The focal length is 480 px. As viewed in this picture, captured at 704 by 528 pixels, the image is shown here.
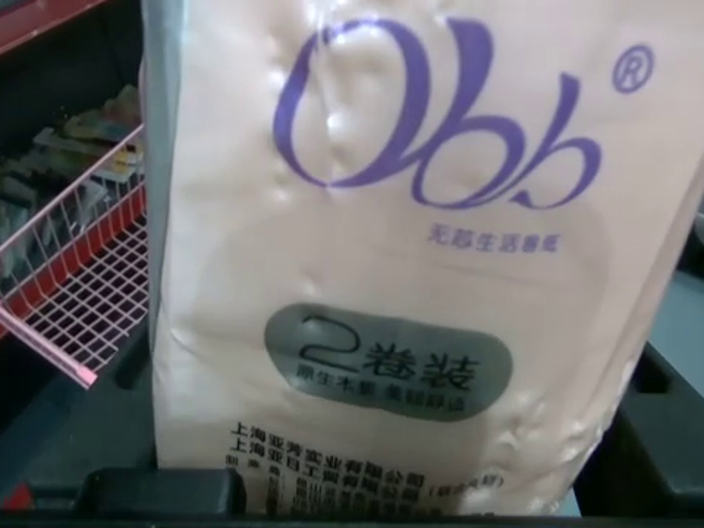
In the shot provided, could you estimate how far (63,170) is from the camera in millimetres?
950

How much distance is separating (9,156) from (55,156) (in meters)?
0.09

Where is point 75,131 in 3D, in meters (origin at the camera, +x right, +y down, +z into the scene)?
(-0.605, -0.290, 1.019)

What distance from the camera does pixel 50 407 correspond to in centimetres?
110.3

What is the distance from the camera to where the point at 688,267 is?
1.56 metres

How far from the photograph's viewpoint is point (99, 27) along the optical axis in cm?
101.3

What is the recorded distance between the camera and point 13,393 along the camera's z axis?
1.04 m

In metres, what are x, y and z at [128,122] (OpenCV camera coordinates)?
(-0.500, -0.316, 1.046)

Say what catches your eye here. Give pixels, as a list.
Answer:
- cart (72, 279)
- tissue pack (455, 264)

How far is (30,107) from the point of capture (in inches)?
37.68

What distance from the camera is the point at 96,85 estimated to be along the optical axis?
42.51 inches

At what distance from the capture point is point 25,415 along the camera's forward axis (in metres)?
1.08
